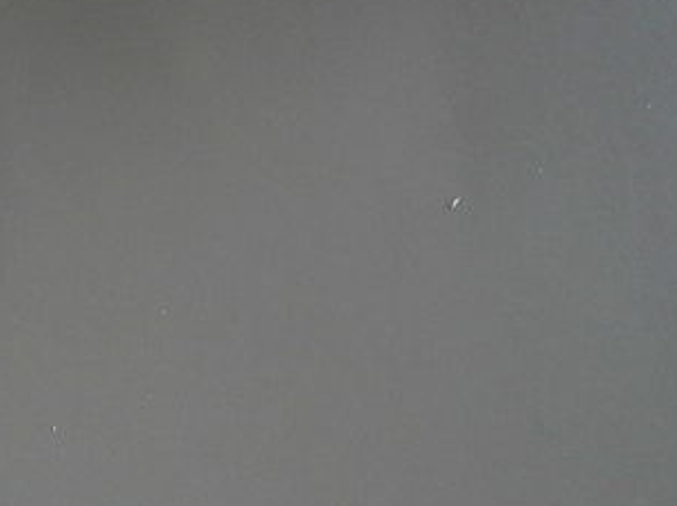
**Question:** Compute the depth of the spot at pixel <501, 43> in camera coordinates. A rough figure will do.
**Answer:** Somewhere near 12 in.

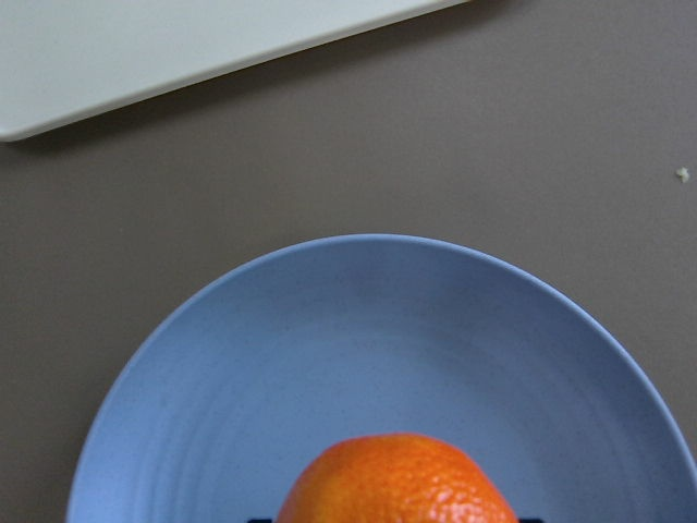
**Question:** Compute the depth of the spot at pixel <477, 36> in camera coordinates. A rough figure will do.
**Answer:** Somewhere near 9 in.

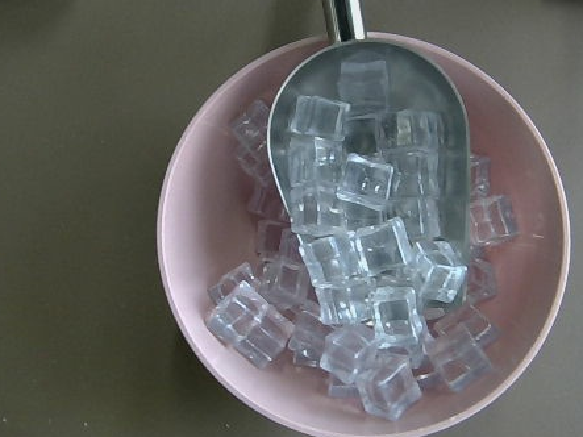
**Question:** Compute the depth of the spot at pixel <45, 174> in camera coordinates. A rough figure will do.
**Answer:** Somewhere near 16 in.

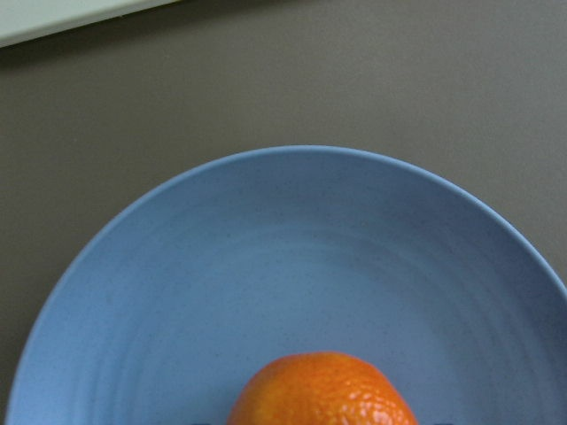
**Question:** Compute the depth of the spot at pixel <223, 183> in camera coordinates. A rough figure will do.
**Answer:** Somewhere near 7 in.

